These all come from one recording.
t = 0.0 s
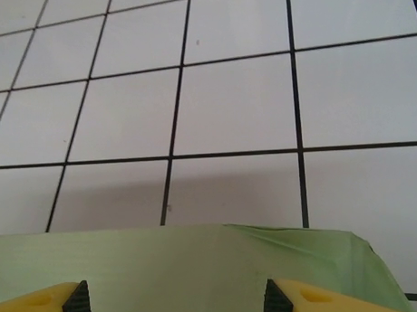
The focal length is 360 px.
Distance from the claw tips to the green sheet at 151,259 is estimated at 4.1 centimetres.
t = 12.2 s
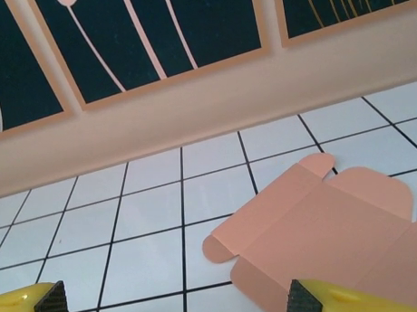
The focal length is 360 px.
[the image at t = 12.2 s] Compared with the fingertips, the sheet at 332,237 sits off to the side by 16.3 centimetres right.
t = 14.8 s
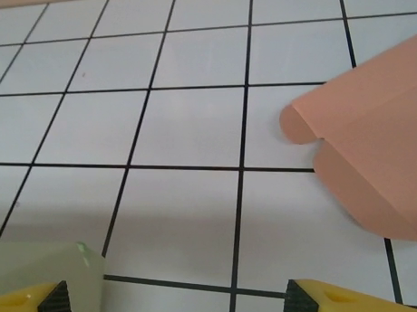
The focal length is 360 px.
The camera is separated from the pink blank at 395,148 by 27.0 centimetres.
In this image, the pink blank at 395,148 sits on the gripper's right.
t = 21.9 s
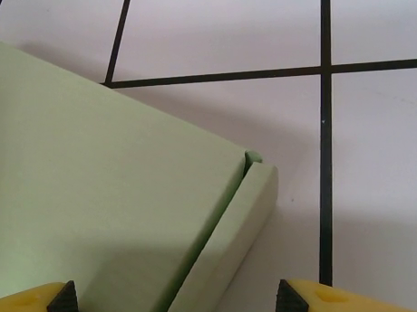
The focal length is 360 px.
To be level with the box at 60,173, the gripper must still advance 3.5 centimetres.
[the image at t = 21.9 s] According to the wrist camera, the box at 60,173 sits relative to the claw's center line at 1.9 centimetres up.
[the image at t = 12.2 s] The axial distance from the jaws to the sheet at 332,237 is 22.5 centimetres.
